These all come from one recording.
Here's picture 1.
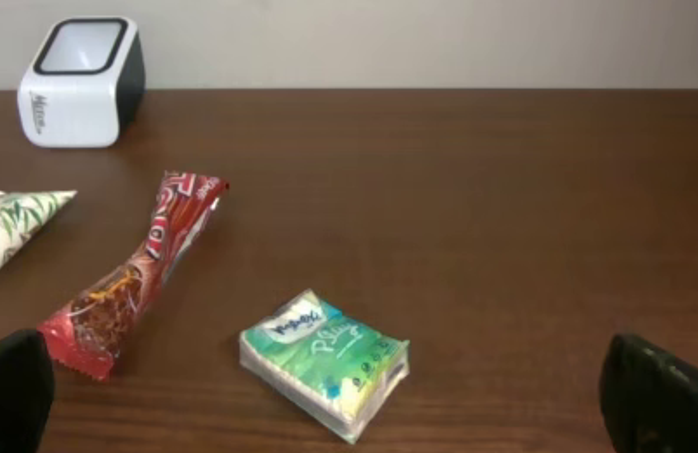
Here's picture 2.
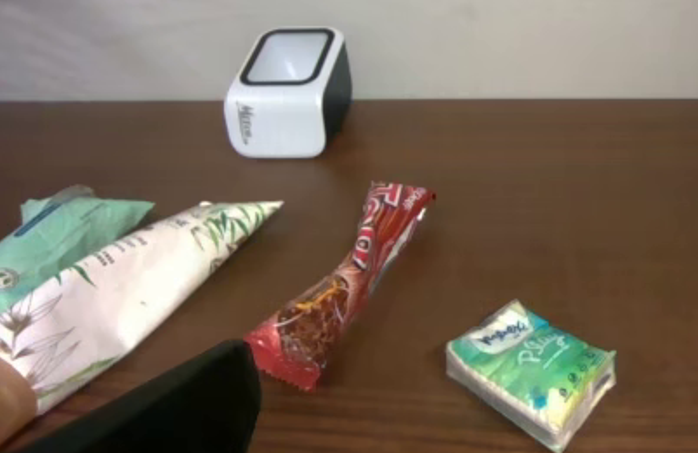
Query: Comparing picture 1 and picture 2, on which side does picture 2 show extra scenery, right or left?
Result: left
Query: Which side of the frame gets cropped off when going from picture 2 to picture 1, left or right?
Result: left
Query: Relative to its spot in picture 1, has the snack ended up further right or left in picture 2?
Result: right
